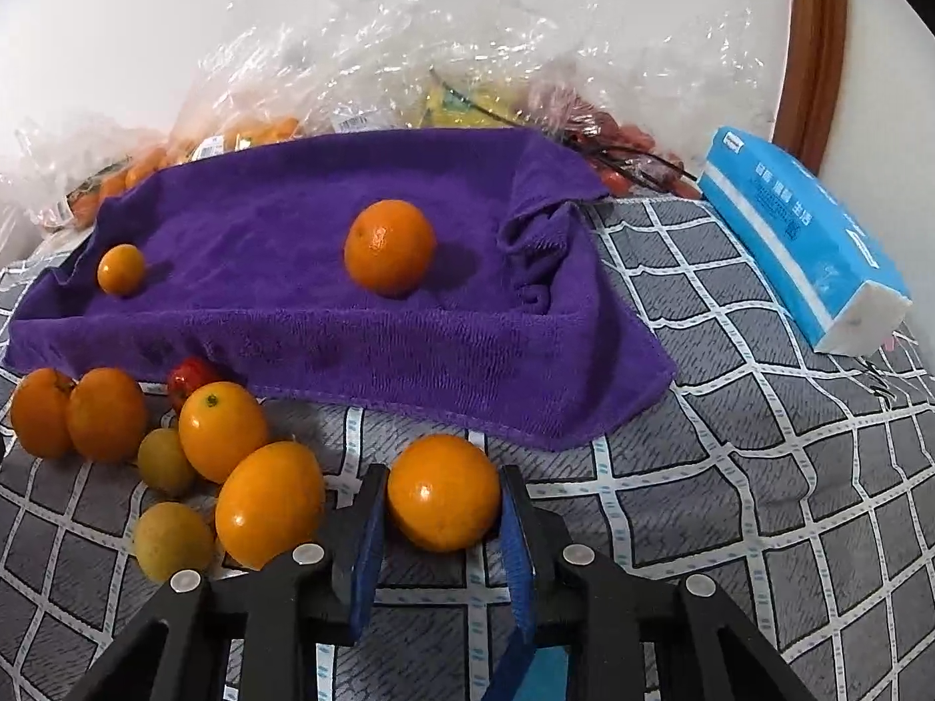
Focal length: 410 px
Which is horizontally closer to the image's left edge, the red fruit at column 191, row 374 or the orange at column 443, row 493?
the red fruit
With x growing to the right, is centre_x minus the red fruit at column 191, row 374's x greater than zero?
yes
